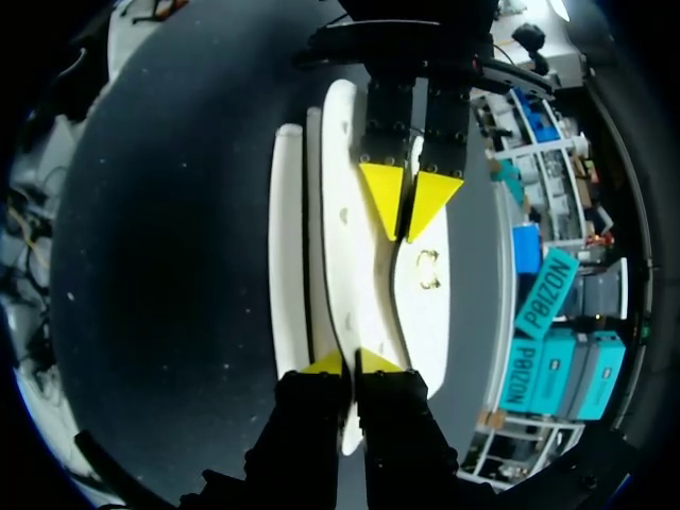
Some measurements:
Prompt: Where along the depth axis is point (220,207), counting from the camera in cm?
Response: 10.5

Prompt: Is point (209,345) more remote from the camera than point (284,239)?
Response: No

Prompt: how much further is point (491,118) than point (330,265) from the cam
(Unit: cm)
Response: 215.1

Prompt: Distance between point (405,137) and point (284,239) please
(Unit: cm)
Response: 8.8

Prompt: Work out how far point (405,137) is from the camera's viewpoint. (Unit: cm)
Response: 9.2

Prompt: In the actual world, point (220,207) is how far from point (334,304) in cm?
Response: 8.0

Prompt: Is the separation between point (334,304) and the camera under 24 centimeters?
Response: Yes

